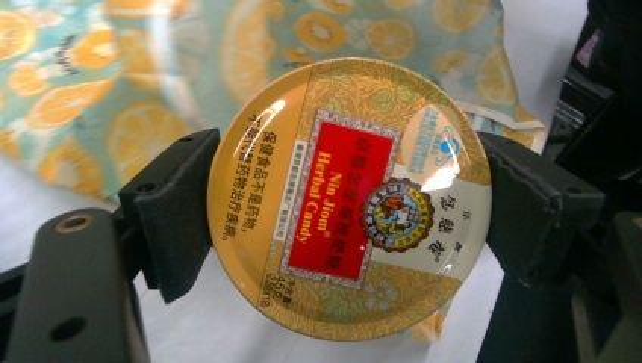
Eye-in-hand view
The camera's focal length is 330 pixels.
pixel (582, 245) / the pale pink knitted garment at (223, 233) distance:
no pale pink knitted garment visible
